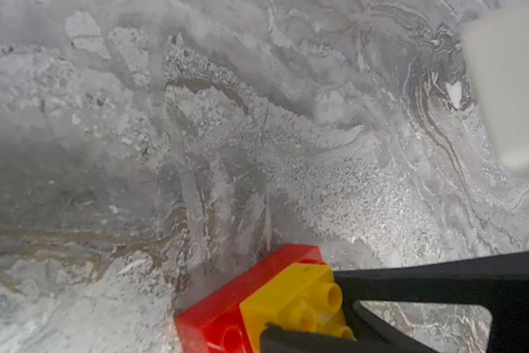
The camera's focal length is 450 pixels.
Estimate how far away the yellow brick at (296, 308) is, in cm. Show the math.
True size ≈ 3.9 cm
Opposite edges: (244, 326), (341, 294)
Size in pixels = √((341 − 244)² + (326 − 294)²) = 102 px
Distance = focal length × true size / size in pixels = 450 × 3.9 / 102 = 17.2 cm
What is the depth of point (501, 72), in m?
0.090
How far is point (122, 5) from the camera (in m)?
0.159
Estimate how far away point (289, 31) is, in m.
0.211
